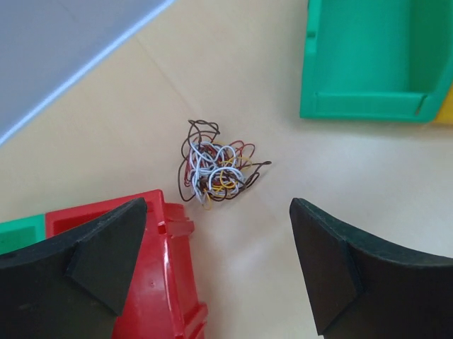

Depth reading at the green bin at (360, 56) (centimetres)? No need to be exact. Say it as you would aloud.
thirty centimetres
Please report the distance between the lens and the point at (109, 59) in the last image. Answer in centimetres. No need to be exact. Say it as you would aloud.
thirty-seven centimetres
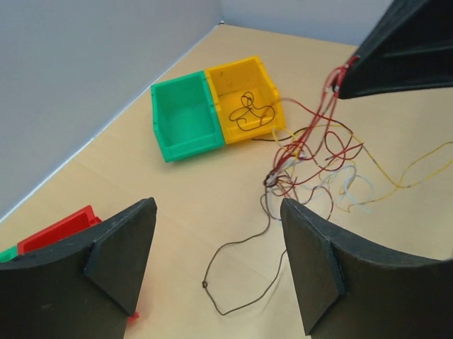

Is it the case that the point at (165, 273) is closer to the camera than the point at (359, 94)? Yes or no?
no
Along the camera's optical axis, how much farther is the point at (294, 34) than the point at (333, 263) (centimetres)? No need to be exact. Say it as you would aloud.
seventy centimetres
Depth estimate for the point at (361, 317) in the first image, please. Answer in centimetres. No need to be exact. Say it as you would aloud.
seven centimetres
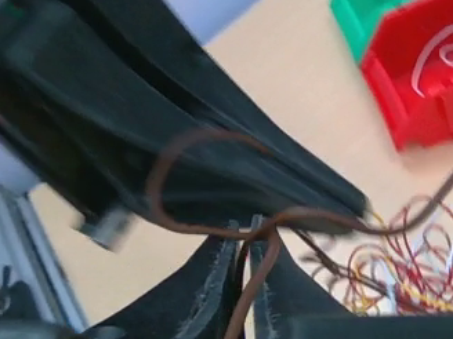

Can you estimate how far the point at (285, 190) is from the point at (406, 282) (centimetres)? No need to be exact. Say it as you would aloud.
twenty-nine centimetres
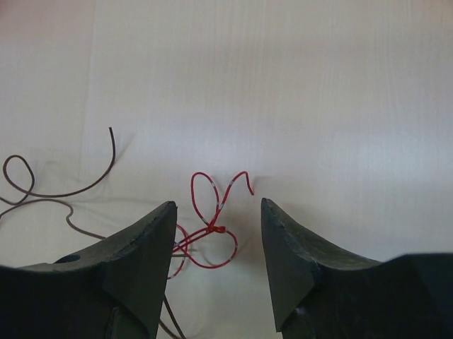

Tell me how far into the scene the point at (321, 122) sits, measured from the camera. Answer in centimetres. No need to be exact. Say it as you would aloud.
seventeen centimetres
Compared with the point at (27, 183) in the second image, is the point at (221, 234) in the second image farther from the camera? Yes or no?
no
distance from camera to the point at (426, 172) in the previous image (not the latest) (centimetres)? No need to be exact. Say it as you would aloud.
forty-seven centimetres
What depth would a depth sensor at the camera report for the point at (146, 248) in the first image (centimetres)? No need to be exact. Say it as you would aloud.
thirty-one centimetres
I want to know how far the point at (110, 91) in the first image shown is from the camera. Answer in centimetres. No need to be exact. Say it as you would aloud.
thirty-six centimetres
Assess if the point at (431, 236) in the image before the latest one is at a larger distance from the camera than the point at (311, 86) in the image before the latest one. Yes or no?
no
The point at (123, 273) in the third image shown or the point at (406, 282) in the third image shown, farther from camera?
the point at (123, 273) in the third image shown
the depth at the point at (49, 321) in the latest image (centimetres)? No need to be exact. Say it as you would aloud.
four centimetres
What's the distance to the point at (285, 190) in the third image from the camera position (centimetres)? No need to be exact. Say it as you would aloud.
eighteen centimetres
